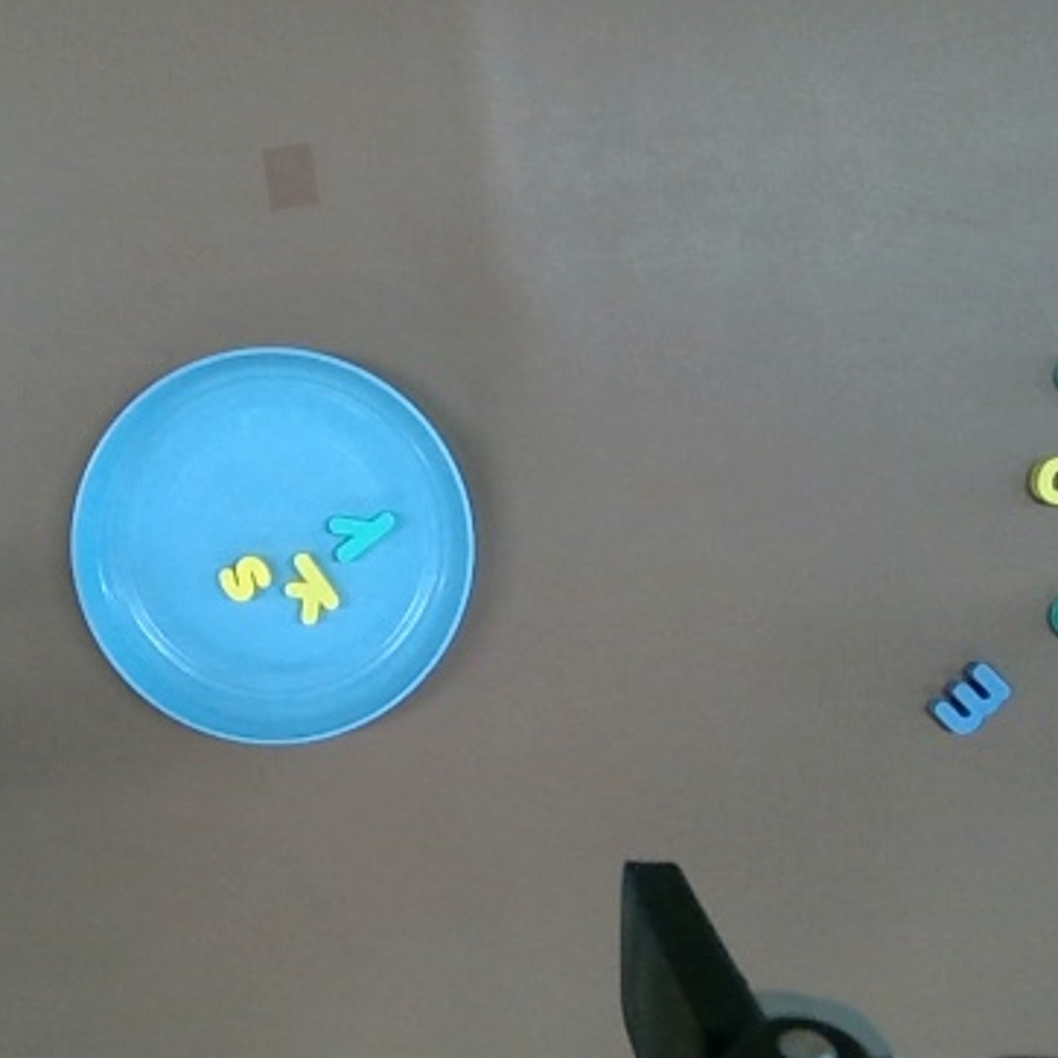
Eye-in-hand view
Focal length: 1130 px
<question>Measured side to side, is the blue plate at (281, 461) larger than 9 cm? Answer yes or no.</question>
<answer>yes</answer>
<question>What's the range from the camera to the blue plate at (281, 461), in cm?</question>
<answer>~56.9 cm</answer>
